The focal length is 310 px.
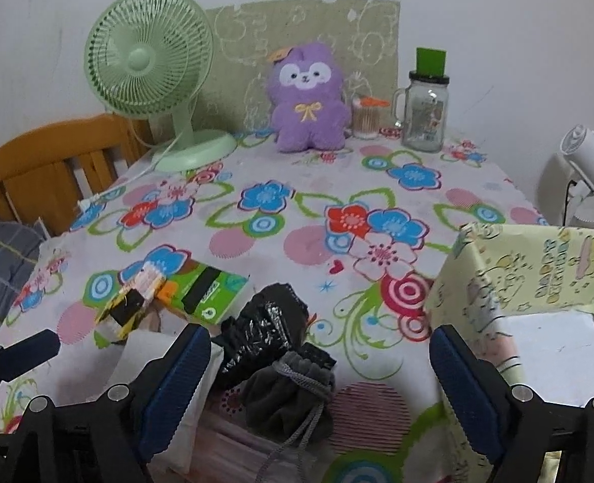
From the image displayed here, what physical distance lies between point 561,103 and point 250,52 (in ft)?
2.50

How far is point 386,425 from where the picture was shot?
0.577 ft

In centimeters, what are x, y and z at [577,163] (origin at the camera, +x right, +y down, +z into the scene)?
(61.9, -17.8, 46.7)

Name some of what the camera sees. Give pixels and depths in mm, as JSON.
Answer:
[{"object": "toothpick holder", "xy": [365, 117], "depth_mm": 545}, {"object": "purple plush toy", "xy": [306, 97], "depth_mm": 497}, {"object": "green desk fan", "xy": [147, 69], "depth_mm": 371}, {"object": "black bag", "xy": [266, 328], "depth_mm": 210}, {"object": "pale yellow patterned box", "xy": [569, 312], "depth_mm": 198}, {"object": "grey pouch", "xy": [291, 394], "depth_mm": 172}]

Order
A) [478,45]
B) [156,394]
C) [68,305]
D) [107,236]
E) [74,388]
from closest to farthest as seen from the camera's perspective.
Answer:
[156,394] → [74,388] → [68,305] → [107,236] → [478,45]

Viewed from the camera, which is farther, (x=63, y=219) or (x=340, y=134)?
(x=63, y=219)

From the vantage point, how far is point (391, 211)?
36.8 centimetres

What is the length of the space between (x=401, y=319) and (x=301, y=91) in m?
0.42

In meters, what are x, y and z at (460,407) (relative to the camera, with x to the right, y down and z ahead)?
(0.051, 0.053, 0.079)

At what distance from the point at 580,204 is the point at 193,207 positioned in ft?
2.72

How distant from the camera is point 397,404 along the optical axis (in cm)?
18.7

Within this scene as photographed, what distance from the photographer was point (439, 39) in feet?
1.63

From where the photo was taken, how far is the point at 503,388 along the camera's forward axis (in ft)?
0.22

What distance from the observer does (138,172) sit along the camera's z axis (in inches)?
21.40

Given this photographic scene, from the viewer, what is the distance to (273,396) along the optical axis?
0.17 meters

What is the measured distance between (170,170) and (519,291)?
545mm

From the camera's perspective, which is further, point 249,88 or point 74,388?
point 249,88

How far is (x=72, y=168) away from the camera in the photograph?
2.335 ft
